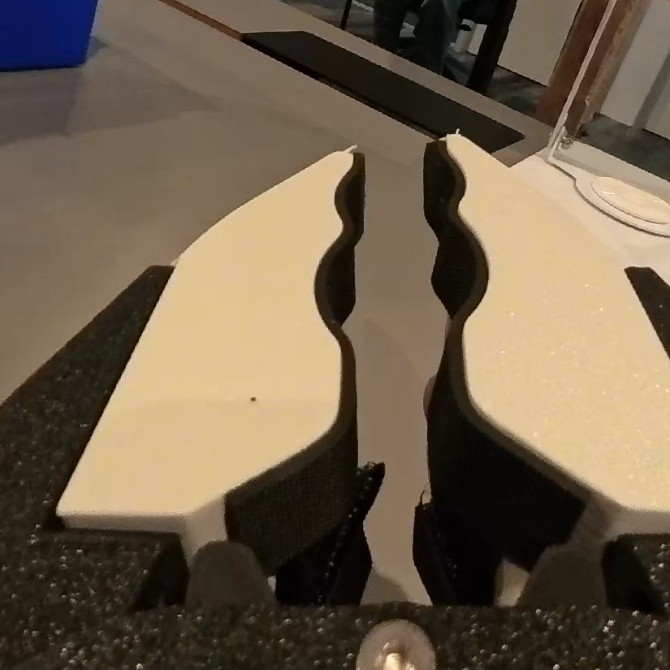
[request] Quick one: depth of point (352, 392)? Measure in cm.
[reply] 7.9 centimetres
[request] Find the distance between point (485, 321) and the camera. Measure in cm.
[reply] 8.3 centimetres
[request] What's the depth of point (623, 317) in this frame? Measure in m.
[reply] 0.082 metres
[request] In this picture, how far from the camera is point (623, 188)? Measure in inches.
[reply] 18.0 inches
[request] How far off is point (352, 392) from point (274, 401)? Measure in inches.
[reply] 0.4 inches
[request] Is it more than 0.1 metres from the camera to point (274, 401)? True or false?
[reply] False
